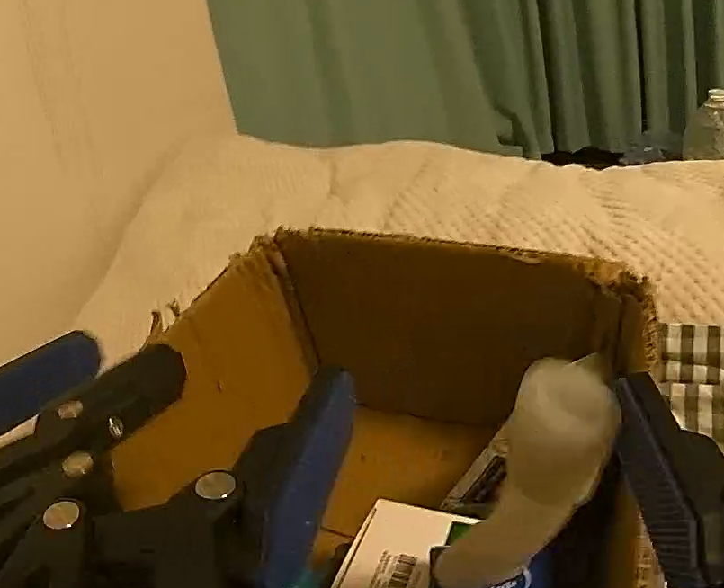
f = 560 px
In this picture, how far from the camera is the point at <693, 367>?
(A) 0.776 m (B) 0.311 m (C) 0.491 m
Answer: (B)
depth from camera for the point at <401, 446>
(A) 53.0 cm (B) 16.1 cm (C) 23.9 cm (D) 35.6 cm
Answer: (D)
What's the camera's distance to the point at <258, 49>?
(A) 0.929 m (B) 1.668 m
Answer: (A)
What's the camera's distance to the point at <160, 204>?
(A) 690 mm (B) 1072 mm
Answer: (A)
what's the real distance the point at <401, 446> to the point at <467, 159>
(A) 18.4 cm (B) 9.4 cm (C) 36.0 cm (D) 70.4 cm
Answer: (C)
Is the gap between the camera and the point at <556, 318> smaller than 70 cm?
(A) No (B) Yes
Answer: (B)
